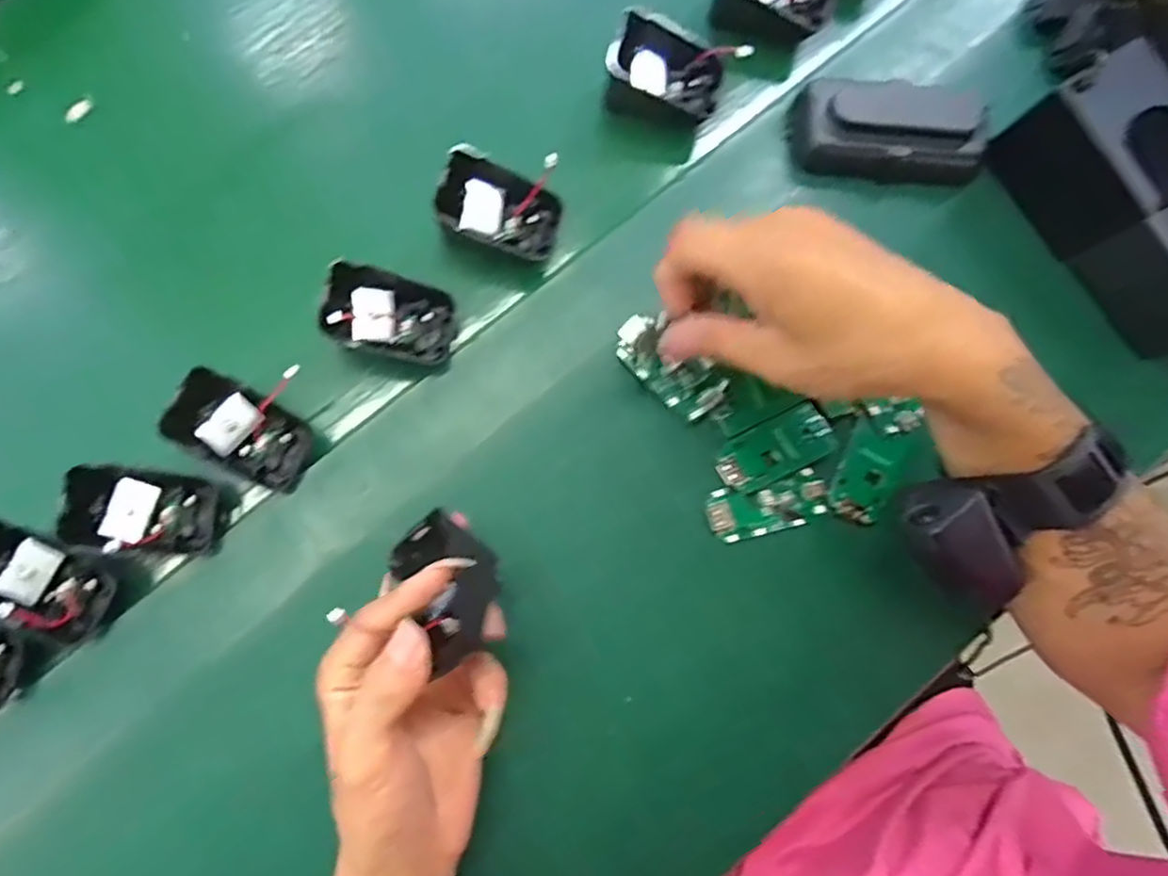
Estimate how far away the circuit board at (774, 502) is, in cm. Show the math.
Edge pixels: (706, 520), (828, 493)
Physical span ≈ 6.7 cm
Apparent span = √((828 - 706)² + (520 - 493)²) = 125 px
Focal length ≈ 670 px
Distance = focal length · physical span / apparent span = 670 · 6.7 / 125 = 35.9 cm
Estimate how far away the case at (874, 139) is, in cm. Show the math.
Edge pixels: (786, 127), (986, 135)
Physical span ≈ 11.4 cm
Apparent span = √((986 - 786)² + (135 - 127)²) = 200 px
Distance = focal length · physical span / apparent span = 670 · 11.4 / 200 = 38.2 cm
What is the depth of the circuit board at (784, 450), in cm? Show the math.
Edge pixels: (719, 480), (831, 421)
Physical span ≈ 6.8 cm
Apparent span = √((831 - 719)² + (480 - 421)²) = 127 px
Distance = focal length · physical span / apparent span = 670 · 6.8 / 127 = 35.9 cm
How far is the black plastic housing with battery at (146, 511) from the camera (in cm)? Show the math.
Edge pixels: (62, 501), (228, 525)
Physical span ≈ 8.5 cm
Apparent span = √((228 - 62)² + (525 - 501)²) = 168 px
Distance = focal length · physical span / apparent span = 670 · 8.5 / 168 = 33.9 cm
